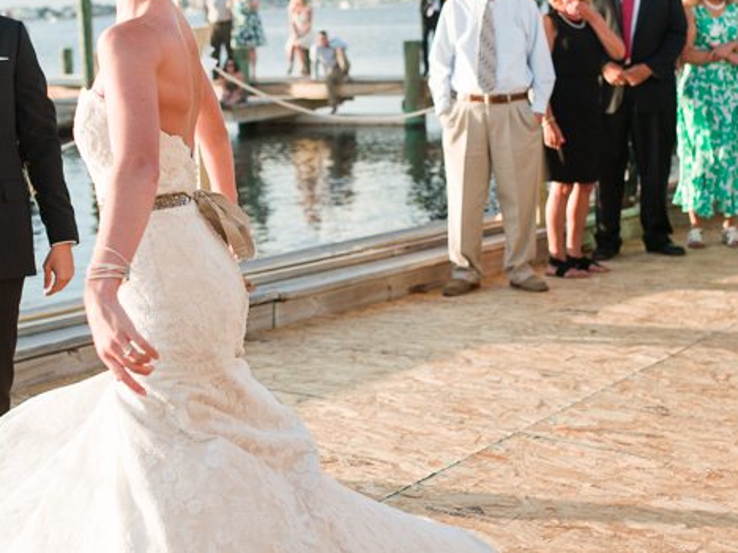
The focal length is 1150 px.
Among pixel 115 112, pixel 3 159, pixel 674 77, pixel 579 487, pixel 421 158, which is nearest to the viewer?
pixel 115 112

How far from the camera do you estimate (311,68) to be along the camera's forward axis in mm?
24440

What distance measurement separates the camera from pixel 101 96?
7.28 ft

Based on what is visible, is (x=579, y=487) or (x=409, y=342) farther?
(x=409, y=342)

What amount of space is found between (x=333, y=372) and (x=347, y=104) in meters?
23.4

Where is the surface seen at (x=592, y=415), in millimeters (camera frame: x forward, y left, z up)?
(4574, -873, -543)

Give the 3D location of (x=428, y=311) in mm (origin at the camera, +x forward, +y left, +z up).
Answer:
(6474, -328, -193)

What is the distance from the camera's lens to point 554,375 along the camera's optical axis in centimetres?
512

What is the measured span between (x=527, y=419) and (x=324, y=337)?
65.0 inches

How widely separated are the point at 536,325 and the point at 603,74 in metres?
2.14

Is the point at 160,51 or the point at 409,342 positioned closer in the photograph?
the point at 160,51

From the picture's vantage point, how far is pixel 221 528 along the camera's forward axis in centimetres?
208

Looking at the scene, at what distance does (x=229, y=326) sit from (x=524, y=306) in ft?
14.4

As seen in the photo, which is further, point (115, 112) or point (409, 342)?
point (409, 342)

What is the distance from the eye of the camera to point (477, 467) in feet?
13.2

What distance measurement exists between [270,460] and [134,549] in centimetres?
32

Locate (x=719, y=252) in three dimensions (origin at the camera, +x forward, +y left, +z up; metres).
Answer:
(7.82, -2.35, 0.16)

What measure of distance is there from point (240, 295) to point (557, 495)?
1.84 m

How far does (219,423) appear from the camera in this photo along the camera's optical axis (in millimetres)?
2184

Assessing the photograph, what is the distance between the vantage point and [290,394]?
194 inches

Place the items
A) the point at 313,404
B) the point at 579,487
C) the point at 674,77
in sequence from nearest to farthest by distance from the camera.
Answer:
the point at 579,487 → the point at 313,404 → the point at 674,77

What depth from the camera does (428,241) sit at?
776cm

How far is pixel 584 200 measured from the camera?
735 cm
